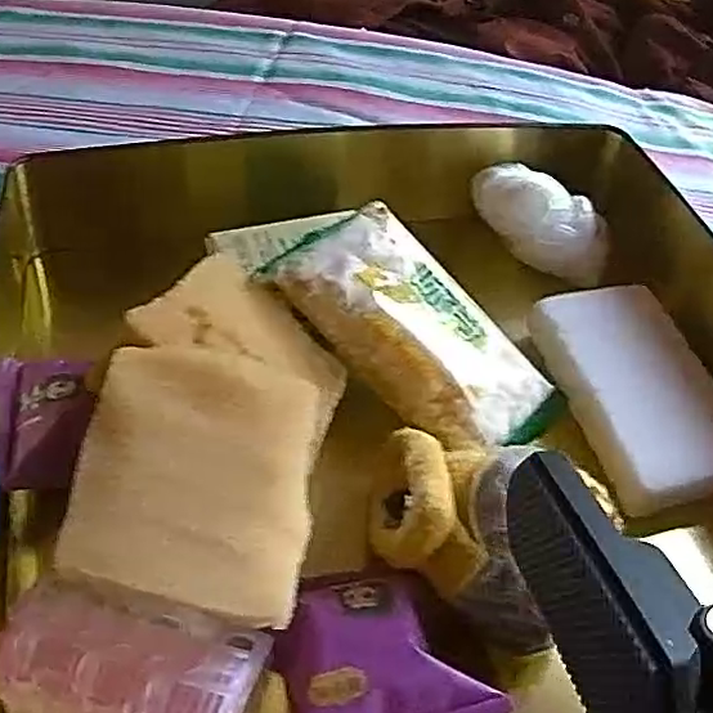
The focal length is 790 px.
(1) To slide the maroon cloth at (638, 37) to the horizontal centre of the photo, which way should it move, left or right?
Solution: left
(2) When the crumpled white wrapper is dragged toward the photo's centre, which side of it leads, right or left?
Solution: left
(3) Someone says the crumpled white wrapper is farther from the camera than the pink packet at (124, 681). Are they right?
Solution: yes
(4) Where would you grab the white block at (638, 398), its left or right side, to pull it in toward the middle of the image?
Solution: left
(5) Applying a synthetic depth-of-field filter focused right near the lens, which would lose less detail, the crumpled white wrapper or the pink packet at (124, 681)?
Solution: the pink packet
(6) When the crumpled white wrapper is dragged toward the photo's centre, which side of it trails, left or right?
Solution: right
